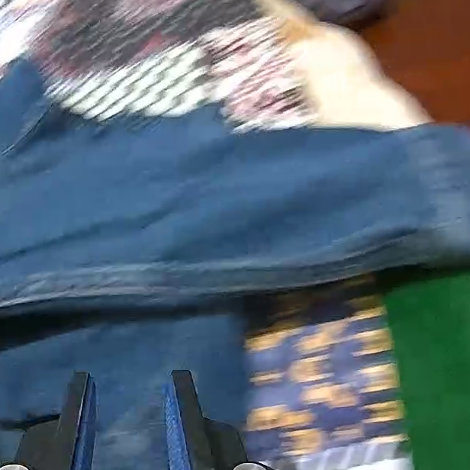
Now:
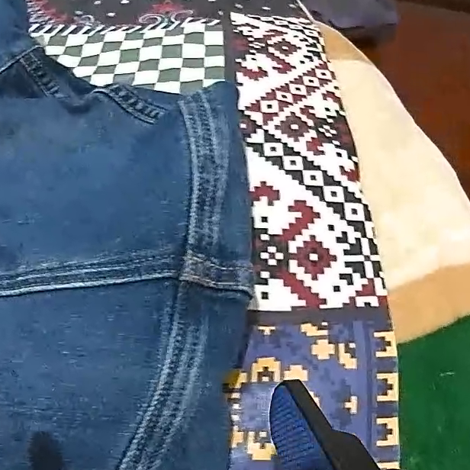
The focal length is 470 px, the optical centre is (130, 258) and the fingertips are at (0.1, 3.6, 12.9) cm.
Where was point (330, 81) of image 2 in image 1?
[286, 64]
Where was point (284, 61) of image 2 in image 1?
[243, 60]
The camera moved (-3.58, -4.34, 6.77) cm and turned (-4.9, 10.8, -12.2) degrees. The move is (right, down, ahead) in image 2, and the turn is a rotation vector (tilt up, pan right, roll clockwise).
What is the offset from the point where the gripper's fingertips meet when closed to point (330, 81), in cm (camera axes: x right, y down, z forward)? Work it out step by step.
Match in image 1: (286, 64)
Lens distortion: significant, but it mostly cancels in the depth
Without the rotation = (286, 64) rotated by (4.9, -10.8, 12.2) degrees = (237, 55)
Shift in x = 237 - 330 = -93 px
Pixels from centre = 237 - 130 = 107 px
Depth = (focal length * move right - pixels from centre * move ahead) / shift = (470 * (-3.58) - 107 * 6.77) / (-93) = (-1682.6 - 724.39) / (-93) = -2406.99 / (-93) = 25.9 cm
Right of the camera ≈ 12.5 cm
Down from the camera ≈ -11.0 cm
Offset = (right, down, depth) - fingertips = (12.5, -11.0, 25.9) - (0.1, 3.6, 12.9) = (12.4, -14.6, 13.0) cm
Would the fingertips close on that exact spot? no
